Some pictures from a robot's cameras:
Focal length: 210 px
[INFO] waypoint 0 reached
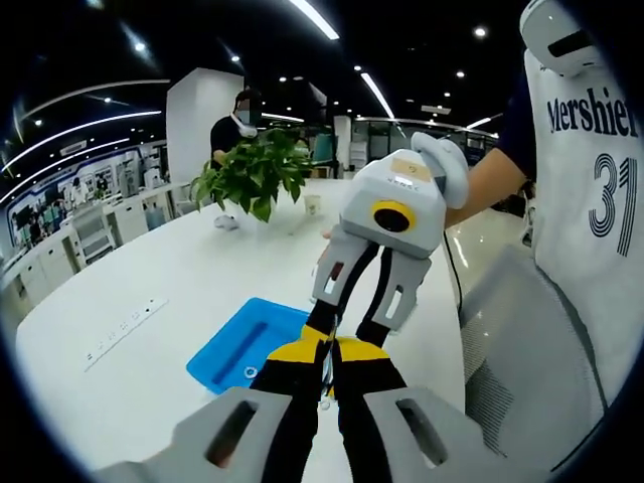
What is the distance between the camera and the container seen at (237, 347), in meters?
0.27 m
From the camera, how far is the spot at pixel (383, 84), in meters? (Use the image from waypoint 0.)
3.63 m
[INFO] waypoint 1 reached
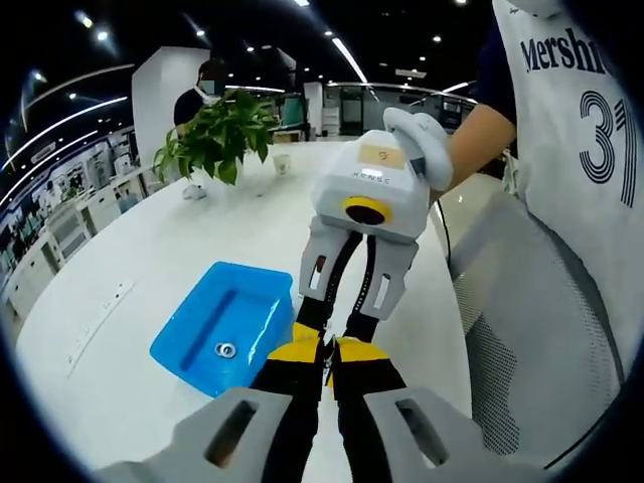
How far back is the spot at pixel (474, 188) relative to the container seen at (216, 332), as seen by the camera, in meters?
2.82 m
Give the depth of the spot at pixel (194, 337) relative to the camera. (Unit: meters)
0.21 m
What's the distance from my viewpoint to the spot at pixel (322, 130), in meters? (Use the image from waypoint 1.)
5.68 m
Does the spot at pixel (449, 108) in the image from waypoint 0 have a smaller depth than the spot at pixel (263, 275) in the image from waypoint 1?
no
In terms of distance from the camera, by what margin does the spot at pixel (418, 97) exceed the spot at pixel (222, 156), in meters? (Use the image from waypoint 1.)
4.00 m
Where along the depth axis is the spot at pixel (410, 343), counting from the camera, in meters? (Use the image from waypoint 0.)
0.29 m
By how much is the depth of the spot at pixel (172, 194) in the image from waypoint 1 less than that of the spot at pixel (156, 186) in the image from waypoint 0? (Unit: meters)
1.72 m
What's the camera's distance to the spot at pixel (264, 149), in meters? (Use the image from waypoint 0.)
0.60 m
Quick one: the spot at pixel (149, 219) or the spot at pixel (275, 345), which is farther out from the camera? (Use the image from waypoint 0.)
the spot at pixel (149, 219)
